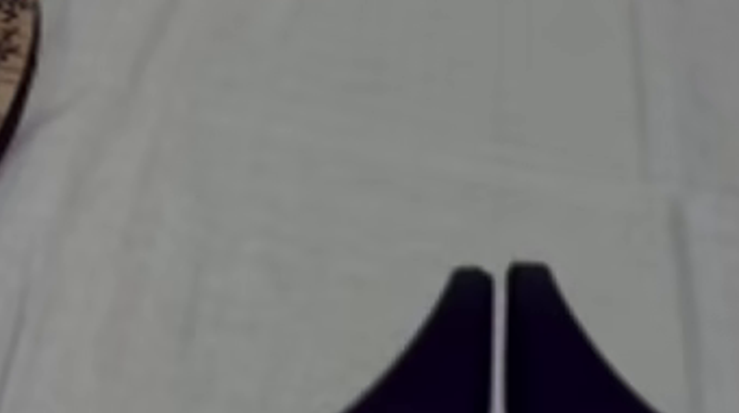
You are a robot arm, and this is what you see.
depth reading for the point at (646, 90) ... 37.5 centimetres
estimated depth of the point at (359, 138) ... 34.5 centimetres
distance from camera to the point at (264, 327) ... 28.9 centimetres
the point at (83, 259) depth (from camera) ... 30.0 centimetres
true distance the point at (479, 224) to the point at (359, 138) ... 6.2 centimetres
